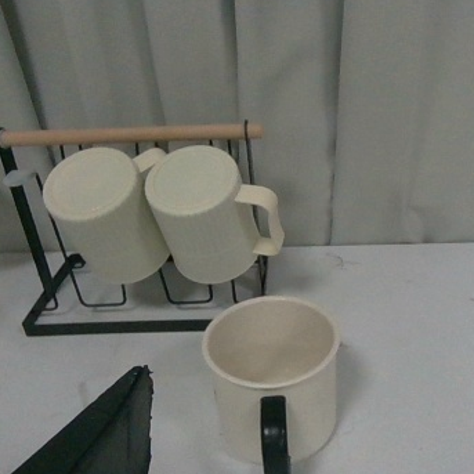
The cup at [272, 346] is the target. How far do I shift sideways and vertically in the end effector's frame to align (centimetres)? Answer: 3.7 centimetres left; 21.9 centimetres down
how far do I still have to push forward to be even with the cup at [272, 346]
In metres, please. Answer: 0.264 metres
